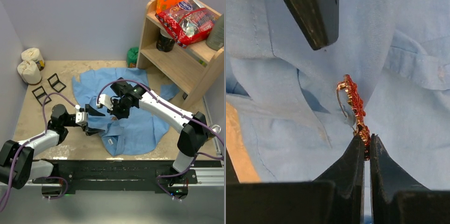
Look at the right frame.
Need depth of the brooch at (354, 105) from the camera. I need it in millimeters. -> 131 mm
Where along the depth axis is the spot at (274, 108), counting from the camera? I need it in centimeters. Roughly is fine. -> 17 cm
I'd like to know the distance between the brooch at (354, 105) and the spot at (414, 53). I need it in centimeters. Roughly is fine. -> 15 cm
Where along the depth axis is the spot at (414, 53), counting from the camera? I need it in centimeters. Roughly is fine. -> 25 cm
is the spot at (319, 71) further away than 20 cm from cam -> no
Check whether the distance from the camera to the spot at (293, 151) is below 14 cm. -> no
